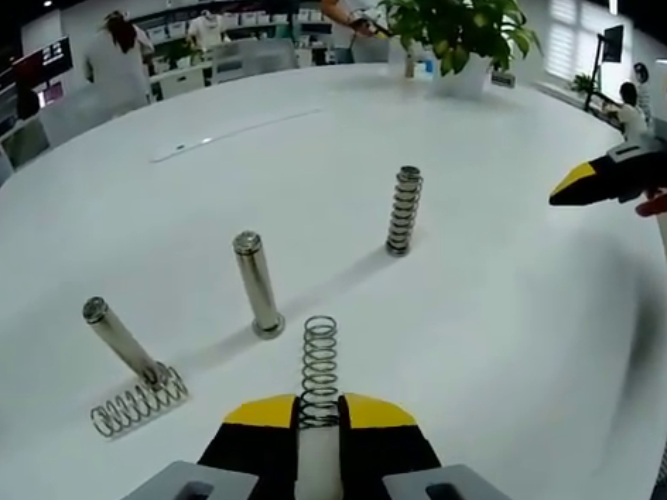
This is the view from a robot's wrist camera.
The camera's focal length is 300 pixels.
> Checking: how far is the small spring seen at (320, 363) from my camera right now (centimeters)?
13.6 centimeters
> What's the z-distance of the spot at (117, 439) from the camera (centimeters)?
9.4 centimeters
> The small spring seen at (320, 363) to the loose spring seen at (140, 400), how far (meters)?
0.095 meters
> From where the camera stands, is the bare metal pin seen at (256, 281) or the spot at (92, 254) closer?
The bare metal pin seen at (256, 281)
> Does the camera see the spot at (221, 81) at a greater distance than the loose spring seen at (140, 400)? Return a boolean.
True
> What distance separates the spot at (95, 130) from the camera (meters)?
0.614 meters
